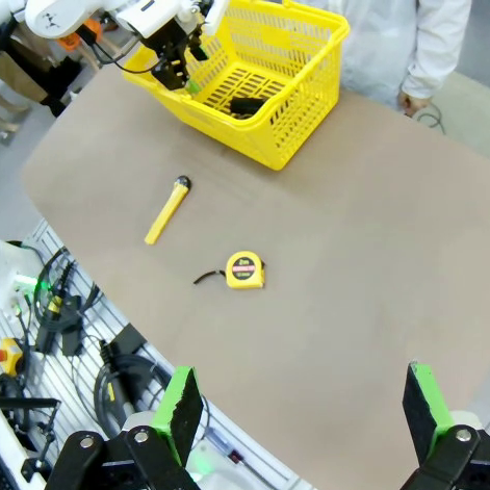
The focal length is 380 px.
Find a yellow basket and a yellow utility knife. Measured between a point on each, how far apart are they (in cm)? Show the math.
Yellow basket: at (274, 52), depth: about 66.7 cm
Yellow utility knife: at (181, 186), depth: about 67.4 cm
Difference across the image: about 31.8 cm
Depth difference = 67.4 - 66.7 = 0.7 cm
Straight-line distance = sqrt(difference across the image^2 + depth difference^2) = sqrt(31.8^2 + 0.7^2) = 31.8 cm
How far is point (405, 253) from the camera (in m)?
0.57
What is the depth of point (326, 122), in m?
0.67
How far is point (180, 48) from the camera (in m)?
0.48
